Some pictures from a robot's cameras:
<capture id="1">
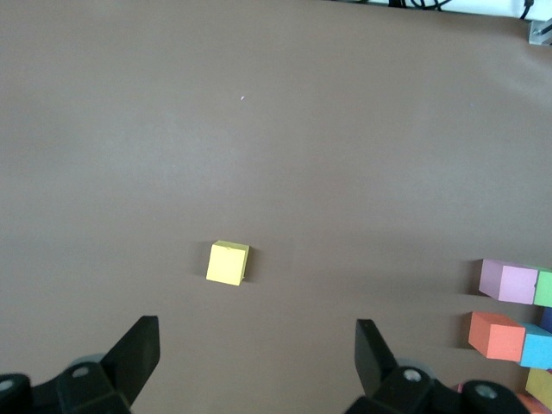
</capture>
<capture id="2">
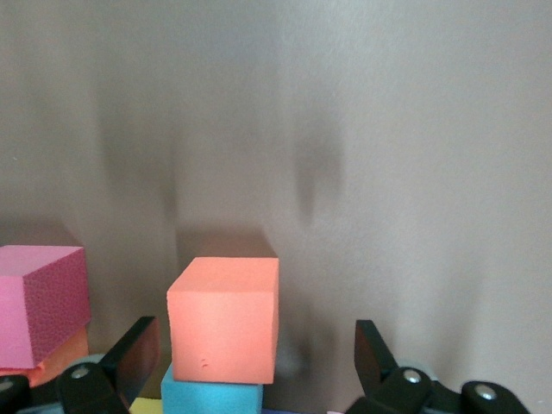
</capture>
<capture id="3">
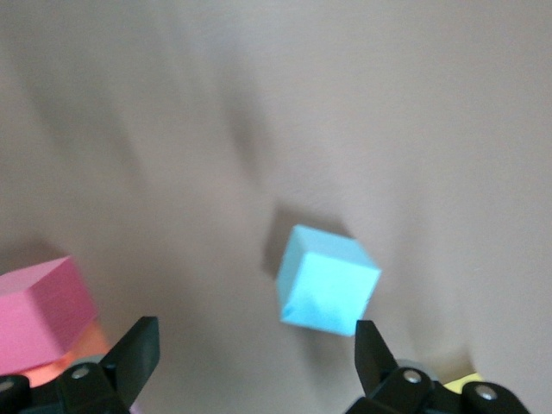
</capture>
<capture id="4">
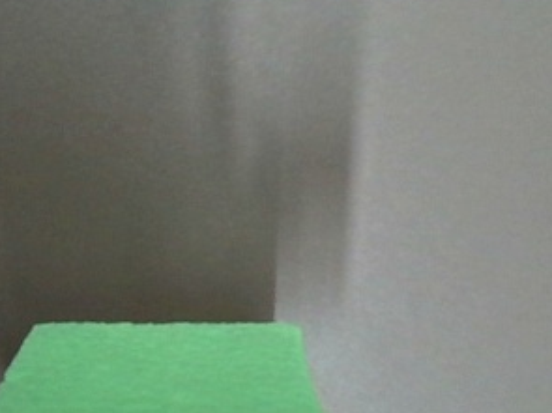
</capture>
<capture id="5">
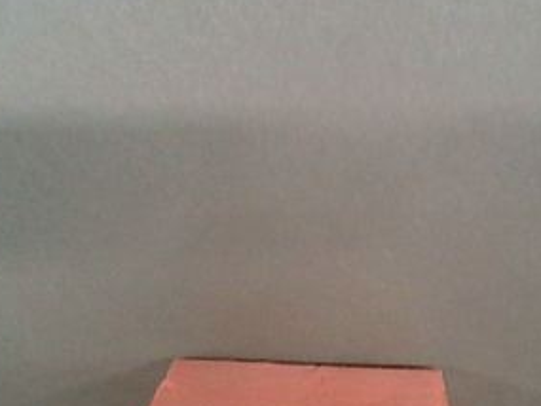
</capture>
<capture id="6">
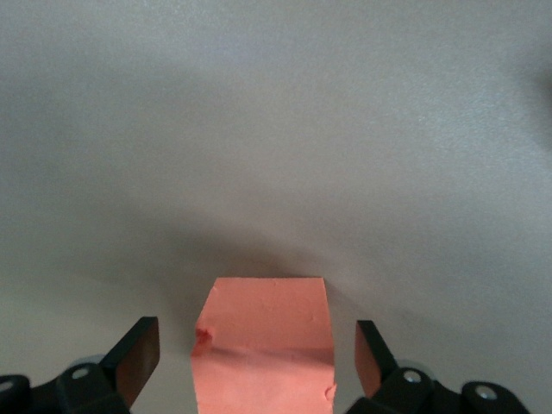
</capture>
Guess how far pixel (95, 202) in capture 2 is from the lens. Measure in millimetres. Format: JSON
{"estimate_mm": 239}

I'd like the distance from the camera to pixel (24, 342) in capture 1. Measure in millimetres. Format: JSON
{"estimate_mm": 657}

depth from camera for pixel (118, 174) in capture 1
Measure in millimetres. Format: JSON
{"estimate_mm": 635}

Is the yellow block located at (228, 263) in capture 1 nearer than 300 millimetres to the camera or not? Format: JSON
{"estimate": false}

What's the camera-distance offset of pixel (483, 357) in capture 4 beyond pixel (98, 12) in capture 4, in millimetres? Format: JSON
{"estimate_mm": 36}

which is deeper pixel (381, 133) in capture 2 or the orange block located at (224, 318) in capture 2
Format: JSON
{"estimate": "pixel (381, 133) in capture 2"}

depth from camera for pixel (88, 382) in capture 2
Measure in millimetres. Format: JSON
{"estimate_mm": 99}

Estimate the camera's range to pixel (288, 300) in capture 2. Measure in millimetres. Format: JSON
{"estimate_mm": 251}

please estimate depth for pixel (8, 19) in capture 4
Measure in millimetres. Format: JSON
{"estimate_mm": 157}

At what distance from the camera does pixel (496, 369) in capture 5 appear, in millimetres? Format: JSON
{"estimate_mm": 163}

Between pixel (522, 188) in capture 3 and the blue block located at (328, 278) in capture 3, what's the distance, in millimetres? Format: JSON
{"estimate_mm": 211}

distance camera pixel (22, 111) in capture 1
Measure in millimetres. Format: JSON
{"estimate_mm": 632}

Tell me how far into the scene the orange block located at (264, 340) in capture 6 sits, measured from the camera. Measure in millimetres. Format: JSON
{"estimate_mm": 140}

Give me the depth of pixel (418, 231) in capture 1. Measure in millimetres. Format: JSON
{"estimate_mm": 630}

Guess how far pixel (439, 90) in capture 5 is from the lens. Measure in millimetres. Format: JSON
{"estimate_mm": 149}

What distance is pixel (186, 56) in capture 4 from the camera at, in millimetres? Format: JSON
{"estimate_mm": 166}

